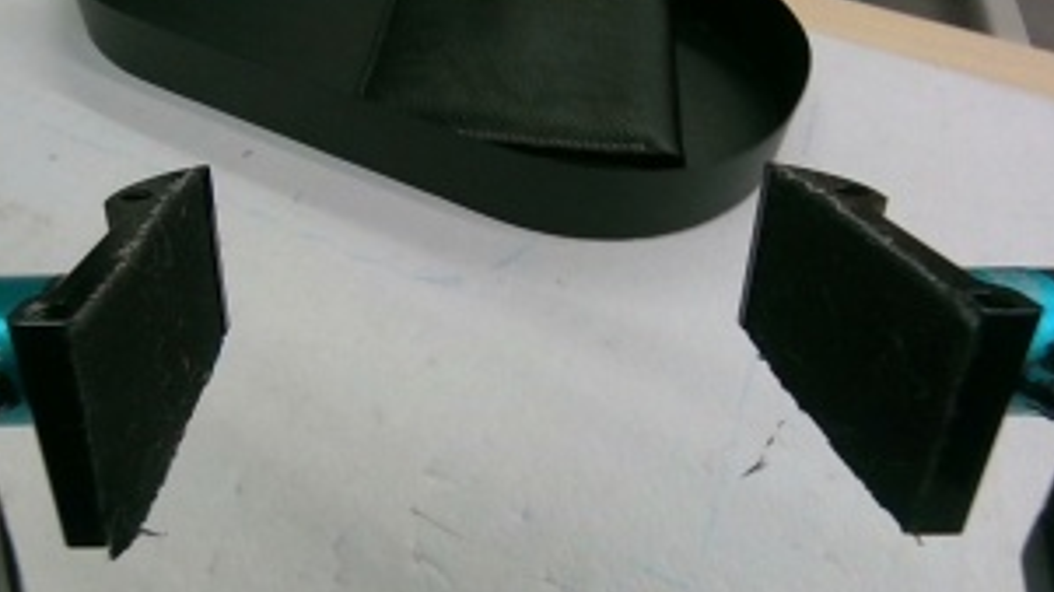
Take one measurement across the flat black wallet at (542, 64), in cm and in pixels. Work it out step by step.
True span ≈ 11.0 cm
Edge pixels: (370, 58), (675, 69)
Span in pixels = √((675 − 370)² + (69 − 58)²) = 305 px
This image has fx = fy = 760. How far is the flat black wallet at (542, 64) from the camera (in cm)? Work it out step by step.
Depth = focal length × true span ÷ span in pixels = 760 × 11.0 ÷ 305 = 27.4 cm
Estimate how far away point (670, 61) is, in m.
0.275
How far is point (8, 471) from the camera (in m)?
0.185
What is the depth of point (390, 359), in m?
0.209
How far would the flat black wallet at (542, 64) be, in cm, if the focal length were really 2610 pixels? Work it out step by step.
Depth = focal length × true span ÷ span in pixels = 2610 × 11.0 ÷ 305 = 94.1 cm
